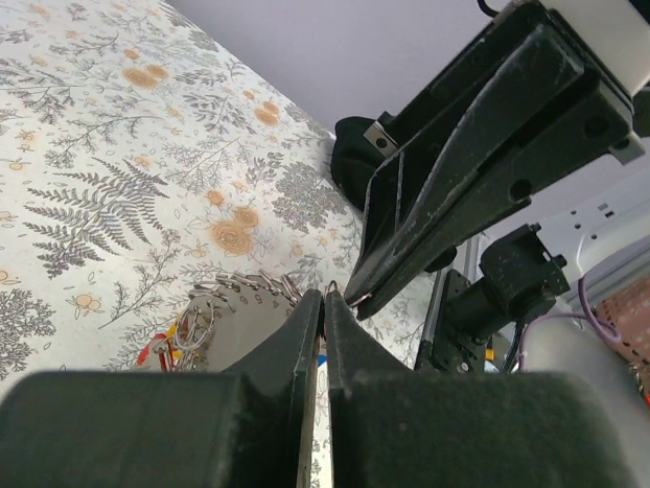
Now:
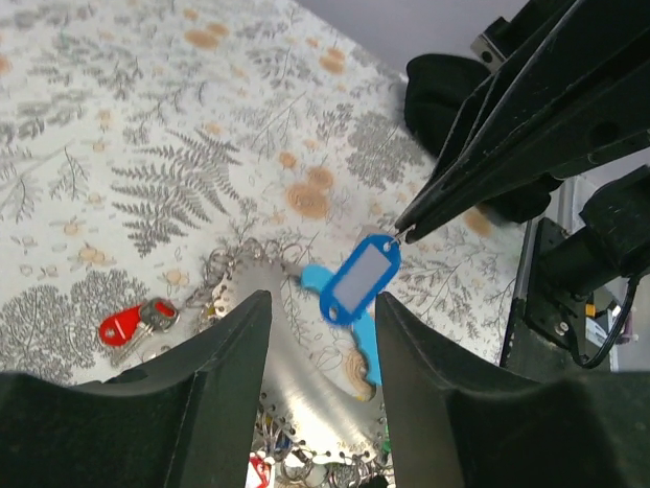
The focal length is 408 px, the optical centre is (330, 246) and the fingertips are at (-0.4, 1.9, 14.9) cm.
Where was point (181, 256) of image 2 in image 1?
[94, 280]
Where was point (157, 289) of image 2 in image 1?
[63, 312]
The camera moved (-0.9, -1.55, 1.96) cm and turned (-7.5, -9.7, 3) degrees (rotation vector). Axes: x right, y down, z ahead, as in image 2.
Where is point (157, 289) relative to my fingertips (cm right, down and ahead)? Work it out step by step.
Match in image 1: (63, 312)
Lens distortion: small
Corrected for the turn = (63, 312) rotated by (7.5, 9.7, -3) degrees = (157, 265)
Parallax in y = 265 - 289 = -24 px
Pixels from centre = 265 - 246 = 19 px
Depth = (focal length × move down - pixels from centre × move ahead) / parallax = (408 × (-1.55) - 19 × 1.96) / (-24) = (-632.4 - 37.24) / (-24) = -669.64 / (-24) = 27.9 cm
Right of the camera ≈ -12.0 cm
Down from the camera ≈ 3.0 cm
From the fingertips = (right, down, depth) - fingertips = (-12.0, 3.0, 27.9) - (-0.4, 1.9, 14.9) = (-11.6, 1.1, 13.0) cm
Between the fingers? no
